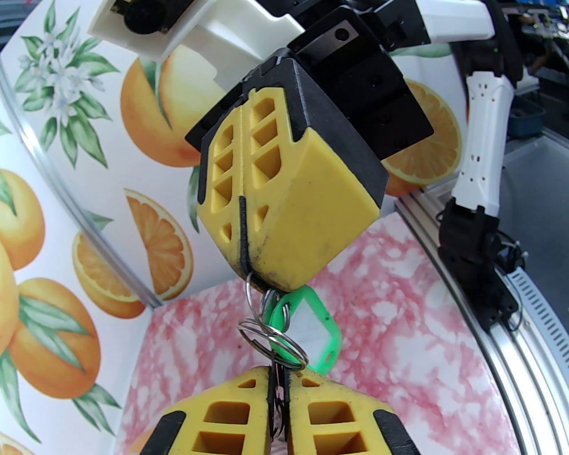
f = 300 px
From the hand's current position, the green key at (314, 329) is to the right.
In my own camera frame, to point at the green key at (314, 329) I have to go up.
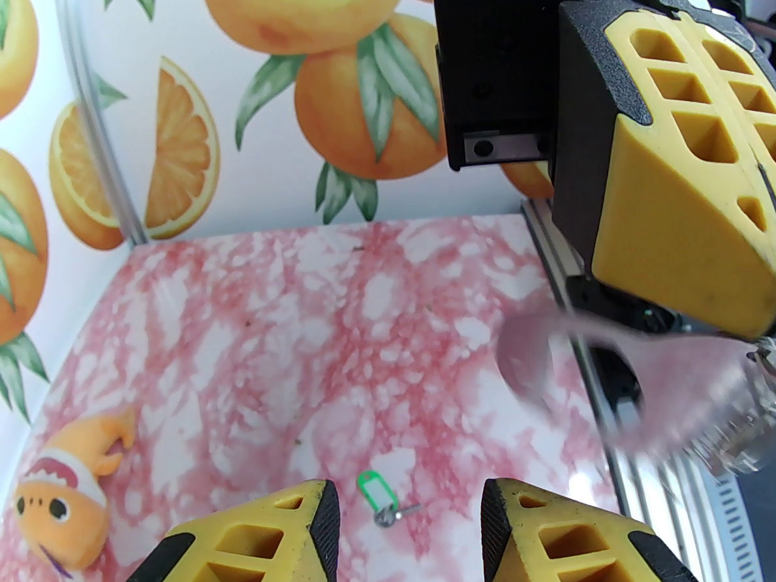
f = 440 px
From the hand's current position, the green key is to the left.
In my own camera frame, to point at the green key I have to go down.
